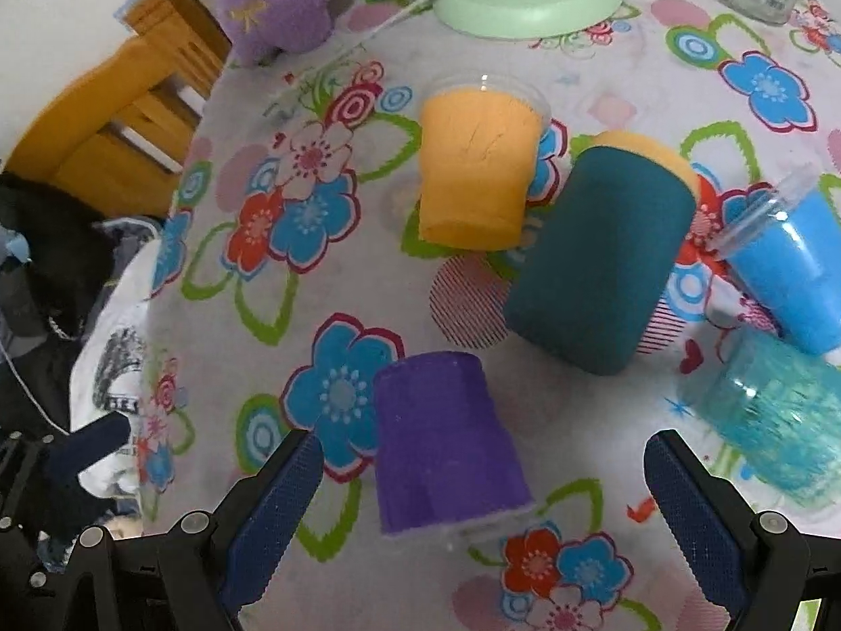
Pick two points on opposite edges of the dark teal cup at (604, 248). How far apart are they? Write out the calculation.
Actual size ≈ 6.3 cm
Edge pixels: (544, 220), (668, 278)
Size in pixels = sqrt((668 - 544)^2 + (278 - 220)^2) = 137 px
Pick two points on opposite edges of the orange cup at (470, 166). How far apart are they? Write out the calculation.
Actual size ≈ 5.9 cm
Edge pixels: (419, 156), (532, 180)
Size in pixels = sqrt((532 - 419)^2 + (180 - 156)^2) = 116 px
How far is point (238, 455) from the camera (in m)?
0.23
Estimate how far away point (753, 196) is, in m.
0.21
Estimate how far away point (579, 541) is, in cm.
18.9
